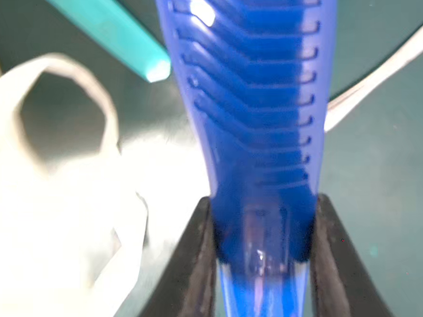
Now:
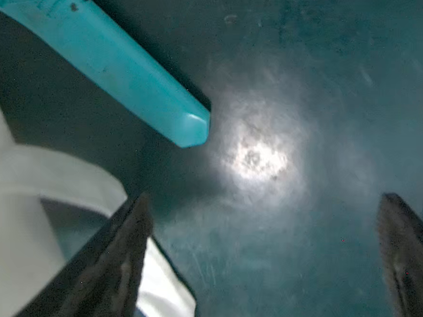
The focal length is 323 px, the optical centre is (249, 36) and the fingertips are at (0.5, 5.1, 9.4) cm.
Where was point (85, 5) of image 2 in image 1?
out of view
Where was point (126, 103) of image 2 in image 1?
[115, 50]
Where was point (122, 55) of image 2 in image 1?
[114, 16]
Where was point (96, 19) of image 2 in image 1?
out of view
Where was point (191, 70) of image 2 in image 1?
[158, 29]
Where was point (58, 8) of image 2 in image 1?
out of view
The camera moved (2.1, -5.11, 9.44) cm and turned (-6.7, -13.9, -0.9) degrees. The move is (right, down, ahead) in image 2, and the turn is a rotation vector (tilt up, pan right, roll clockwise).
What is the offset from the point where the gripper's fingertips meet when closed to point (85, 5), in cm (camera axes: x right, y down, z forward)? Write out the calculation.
In image 1: out of view, so can't triangulate
Estimated depth ≈ 14.7 cm
Right of the camera = (x - centre x) * depth / focal length = (85 - 249) * 14.7 / 323 = -7.5 cm
Down from the camera = (y - centre y) * depth / focal length = (5 - 36) * 14.7 / 323 = -1.4 cm
From the fingertips = (right, down, depth) - fingertips = (-7.5, -1.4, 14.7) - (0.5, 5.1, 9.4) = (-8.0, -6.5, 5.3) cm
Between the fingers? no
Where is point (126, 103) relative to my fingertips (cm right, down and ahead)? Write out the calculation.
In image 1: (115, 50)
Lens distortion: small
With the camera's turn undone = (115, 50) rotated by (6.7, 13.9, 0.9) degrees = (200, 11)
Shift in y = 11 - 103 = -92 px
Pixels from centre = 11 - 36 = -25 px
Depth = (focal length * move down - pixels from centre * move ahead) / shift = (323 * (-5.11) - (-25) * 9.44) / (-92) = (-1650.53 - (-236)) / (-92) = -1414.53 / (-92) = 15.4 cm
Right of the camera ≈ -5.8 cm
Down from the camera ≈ 2.9 cm
From the fingertips = (right, down, depth) - fingertips = (-5.8, 2.9, 15.4) - (0.5, 5.1, 9.4) = (-6.3, -2.2, 6.0) cm
Between the fingers? no
